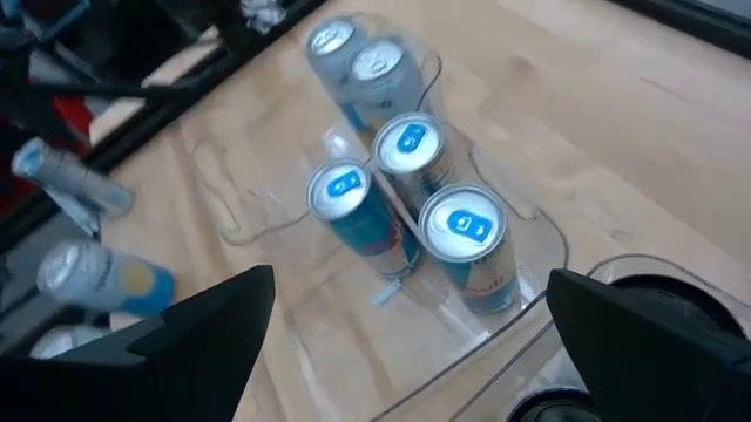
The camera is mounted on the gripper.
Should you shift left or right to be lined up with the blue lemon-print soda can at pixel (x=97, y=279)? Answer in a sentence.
Relative to my fingers, the blue lemon-print soda can at pixel (x=97, y=279) is on my left.

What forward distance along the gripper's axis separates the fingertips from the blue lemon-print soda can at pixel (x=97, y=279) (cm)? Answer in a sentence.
The forward offset of the blue lemon-print soda can at pixel (x=97, y=279) from the gripper's fingertips along the gripper's axis is 24.1 cm.

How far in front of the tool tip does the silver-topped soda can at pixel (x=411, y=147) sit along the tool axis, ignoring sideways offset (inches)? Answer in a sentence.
Along the tool axis, the silver-topped soda can at pixel (x=411, y=147) sits beyond the tool tip by 6.5 in.

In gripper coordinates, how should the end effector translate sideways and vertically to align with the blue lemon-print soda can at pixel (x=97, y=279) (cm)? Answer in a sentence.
The alignment correction needed for the blue lemon-print soda can at pixel (x=97, y=279) in the tool frame is 29.9 cm to the left and 14.4 cm down.

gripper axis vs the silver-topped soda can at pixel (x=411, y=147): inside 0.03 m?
yep

